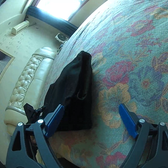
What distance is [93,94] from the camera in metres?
0.17

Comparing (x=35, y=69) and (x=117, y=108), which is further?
(x=35, y=69)

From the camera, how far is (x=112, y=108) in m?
0.12

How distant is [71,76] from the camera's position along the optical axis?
0.605ft

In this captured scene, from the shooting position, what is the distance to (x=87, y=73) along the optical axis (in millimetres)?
178

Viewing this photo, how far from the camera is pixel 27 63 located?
1467mm

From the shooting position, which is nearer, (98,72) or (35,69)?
(98,72)

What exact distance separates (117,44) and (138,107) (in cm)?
15.5

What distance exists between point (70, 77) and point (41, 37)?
3173 millimetres

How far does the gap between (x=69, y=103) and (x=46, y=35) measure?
344.3cm

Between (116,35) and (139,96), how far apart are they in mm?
193

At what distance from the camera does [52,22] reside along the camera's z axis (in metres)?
2.24

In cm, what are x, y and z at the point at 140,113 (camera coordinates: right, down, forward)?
(7.1, 3.8, 7.7)

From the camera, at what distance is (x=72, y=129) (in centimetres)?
15.1

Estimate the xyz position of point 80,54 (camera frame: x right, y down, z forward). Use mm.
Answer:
(-12, -79, 206)

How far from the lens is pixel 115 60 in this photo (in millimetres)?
154

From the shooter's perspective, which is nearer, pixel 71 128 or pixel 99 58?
pixel 71 128

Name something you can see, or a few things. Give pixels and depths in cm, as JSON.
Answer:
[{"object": "cream tufted headboard", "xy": [25, 80], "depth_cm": 123.0}]
